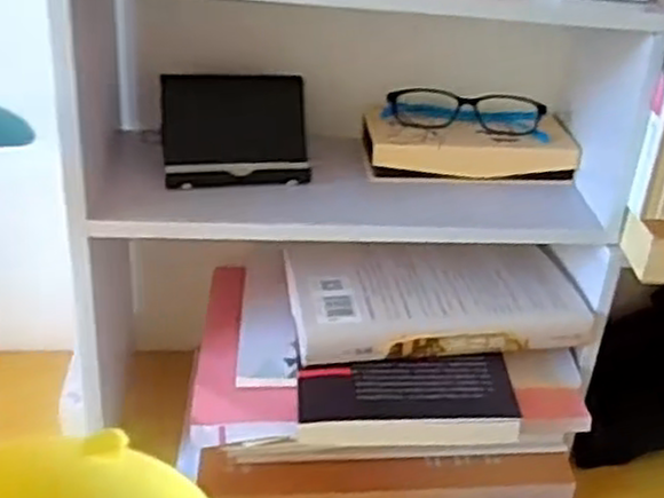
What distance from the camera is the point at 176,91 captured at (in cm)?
61.5

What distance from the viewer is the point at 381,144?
2.051 ft

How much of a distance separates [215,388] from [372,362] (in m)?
0.112

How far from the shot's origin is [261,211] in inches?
25.24

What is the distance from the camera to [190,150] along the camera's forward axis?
2.035 feet

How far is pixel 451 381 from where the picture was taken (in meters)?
0.594

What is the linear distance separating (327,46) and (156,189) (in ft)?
0.661

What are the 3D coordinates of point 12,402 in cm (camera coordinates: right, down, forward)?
(-25.9, 12.5, 75.4)

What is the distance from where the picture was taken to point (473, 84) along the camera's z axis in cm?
68.6

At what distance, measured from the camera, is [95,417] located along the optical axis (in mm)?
645

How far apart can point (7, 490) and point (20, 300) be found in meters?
0.297

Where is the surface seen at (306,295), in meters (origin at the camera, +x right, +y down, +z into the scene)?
(-0.015, 0.033, 0.615)

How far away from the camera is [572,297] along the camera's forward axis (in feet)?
2.056

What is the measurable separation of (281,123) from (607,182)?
0.248 meters

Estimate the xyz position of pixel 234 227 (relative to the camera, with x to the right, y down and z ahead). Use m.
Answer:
(-0.067, -0.017, 0.624)

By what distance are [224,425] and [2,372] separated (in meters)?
0.280

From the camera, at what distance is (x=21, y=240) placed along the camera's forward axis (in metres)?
0.828
